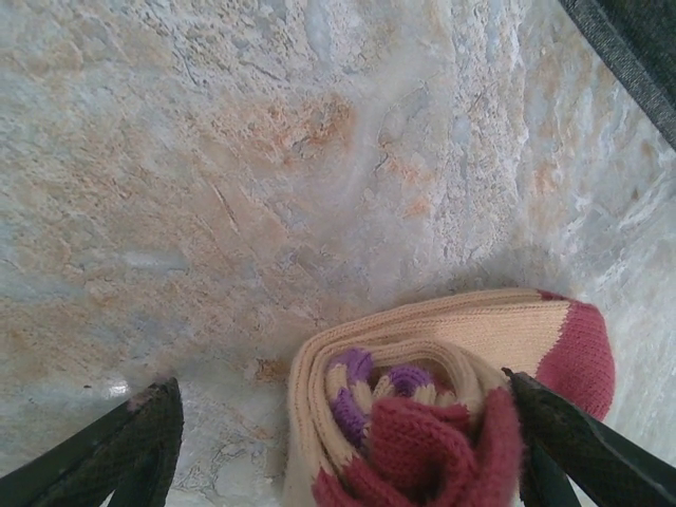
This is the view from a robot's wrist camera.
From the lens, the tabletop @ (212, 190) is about 9.0 cm away.
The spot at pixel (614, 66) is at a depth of 13.4 cm.
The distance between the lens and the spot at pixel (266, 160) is 9.3 cm.
